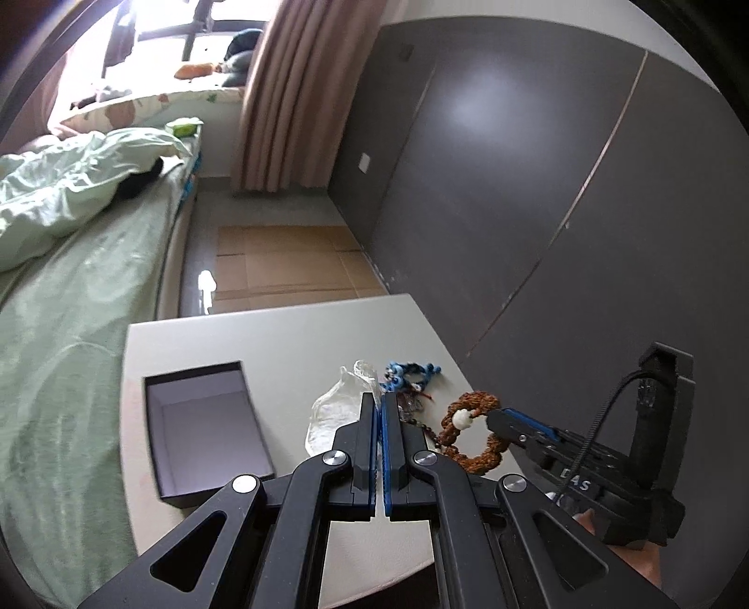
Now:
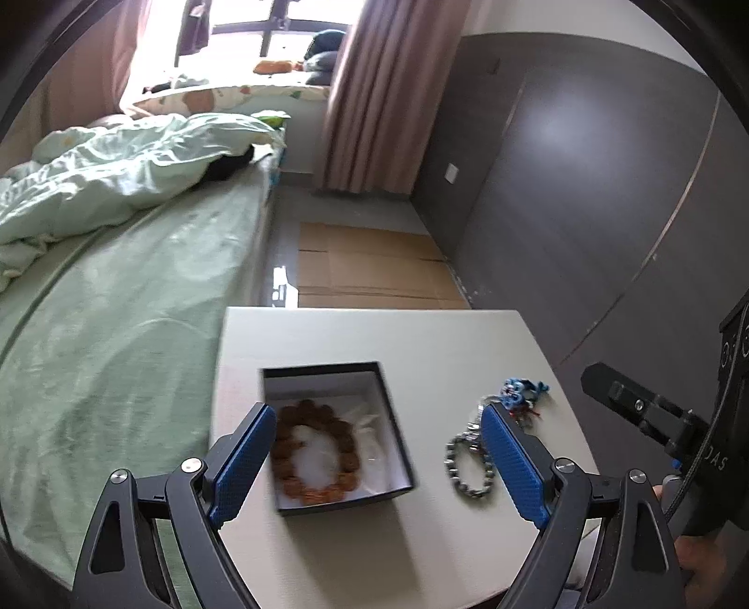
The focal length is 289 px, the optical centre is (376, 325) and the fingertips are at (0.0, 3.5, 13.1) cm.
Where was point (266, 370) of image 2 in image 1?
[147, 378]
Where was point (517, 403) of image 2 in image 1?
[399, 386]
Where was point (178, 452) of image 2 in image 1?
[98, 460]
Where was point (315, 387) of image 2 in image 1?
[195, 388]
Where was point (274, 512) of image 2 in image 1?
[160, 500]
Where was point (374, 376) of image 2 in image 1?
[239, 374]
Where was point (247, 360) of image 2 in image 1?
[146, 372]
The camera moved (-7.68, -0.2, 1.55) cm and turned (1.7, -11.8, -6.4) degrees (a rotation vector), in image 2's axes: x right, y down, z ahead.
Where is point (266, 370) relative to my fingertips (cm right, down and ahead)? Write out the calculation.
In image 1: (147, 378)
Lens distortion: too large to triangulate
Depth by eye ≈ 21.7 cm
Right of the camera ≈ -8.8 cm
Down from the camera ≈ 3.6 cm
From the fingertips = (right, down, depth) - fingertips = (-8.8, 3.6, 21.7) - (0.0, 3.5, 13.1) = (-8.8, 0.1, 8.6) cm
If I closed now, would that point be between the fingertips? no
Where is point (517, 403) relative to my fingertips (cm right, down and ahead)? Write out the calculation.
In image 1: (399, 386)
Lens distortion: too large to triangulate
Depth by eye ≈ 29.2 cm
Right of the camera ≈ 16.0 cm
Down from the camera ≈ 8.8 cm
From the fingertips = (right, down, depth) - fingertips = (16.0, 8.8, 29.2) - (0.0, 3.5, 13.1) = (16.0, 5.3, 16.1) cm
If I closed now, would that point be between the fingertips? no
